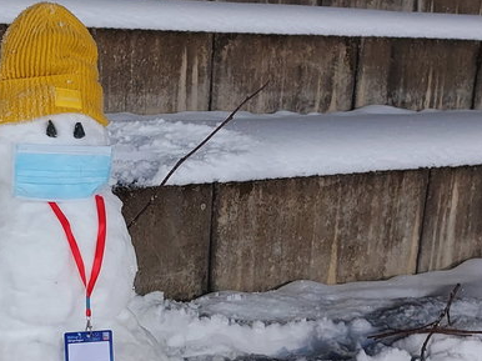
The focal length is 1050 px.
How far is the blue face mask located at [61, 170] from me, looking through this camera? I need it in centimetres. 181.0
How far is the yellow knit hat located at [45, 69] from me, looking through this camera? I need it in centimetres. 180.0
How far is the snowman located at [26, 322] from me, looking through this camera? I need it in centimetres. 186.3
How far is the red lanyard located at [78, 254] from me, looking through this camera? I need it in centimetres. 185.2
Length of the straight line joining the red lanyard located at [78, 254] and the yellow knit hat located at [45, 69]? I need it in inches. 12.7
